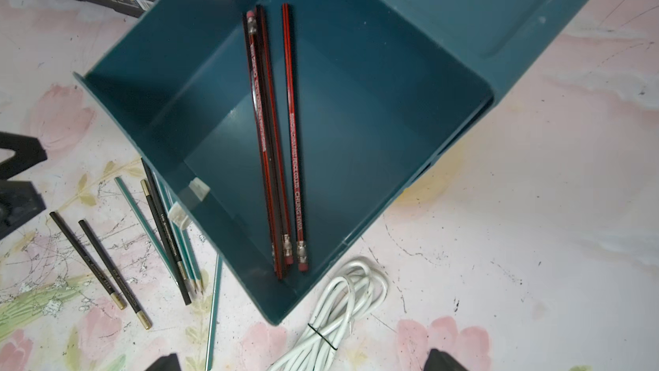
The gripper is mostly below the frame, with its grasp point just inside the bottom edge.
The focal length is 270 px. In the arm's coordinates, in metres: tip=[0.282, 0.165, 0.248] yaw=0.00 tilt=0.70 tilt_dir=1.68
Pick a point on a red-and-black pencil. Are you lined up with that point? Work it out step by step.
Red-and-black pencil: at (285, 6)
Where the gripper would land if it went straight down: (318, 310)
Offset right in the picture ≈ -0.019 m
Offset up in the picture ≈ 0.223 m
Picture right, in the arm's axes = (cos(yaw), sin(yaw)) = (cos(0.00), sin(0.00)) = (1.000, 0.000)
Picture up, in the arm's axes = (-sin(yaw), cos(yaw)) = (0.000, 1.000)
Move = offset right × picture right + offset up × picture up = -0.019 × (1.000, 0.000) + 0.223 × (0.000, 1.000) = (-0.019, 0.223) m
Target = tip + move = (0.282, 0.165) + (-0.019, 0.223) = (0.263, 0.388) m
Distance to move = √((-0.019)² + 0.223²) = 0.224 m
Lined up (within 0.02 m)? 0.224 ≥ 0.02, so no
